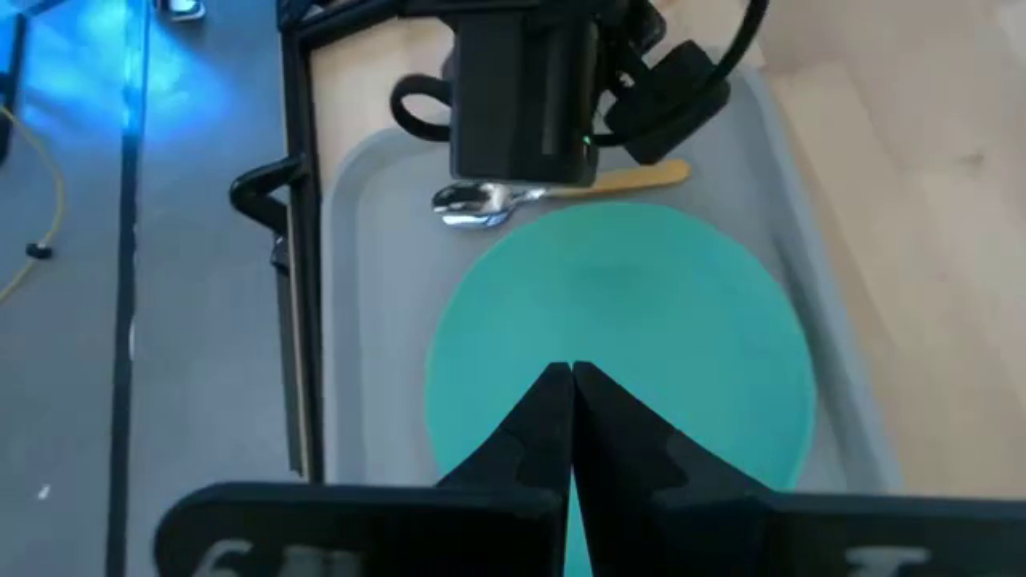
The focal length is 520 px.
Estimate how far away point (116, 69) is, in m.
2.06
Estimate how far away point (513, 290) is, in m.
0.39
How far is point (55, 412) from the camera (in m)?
1.64
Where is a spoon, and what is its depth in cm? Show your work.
Position in the image: (475, 205)
Endpoints: (433, 209), (680, 182)
Size in pixels = sqrt((680 - 433)^2 + (209 - 182)^2) = 248 px
Actual size ≈ 19.2 cm
Depth = focal length * actual size / size in pixels = 520 * 19.2 / 248 = 40.3 cm
